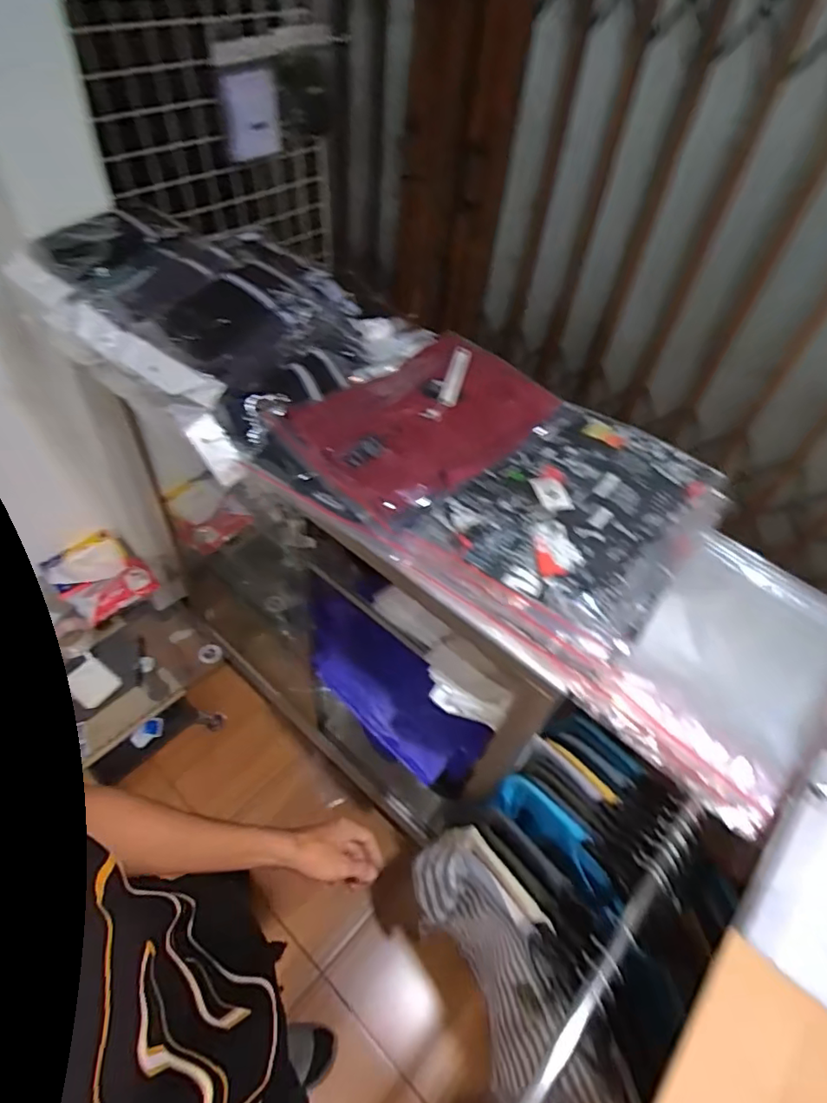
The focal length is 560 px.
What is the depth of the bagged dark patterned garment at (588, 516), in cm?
75.0
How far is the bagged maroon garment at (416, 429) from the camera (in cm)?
81.5
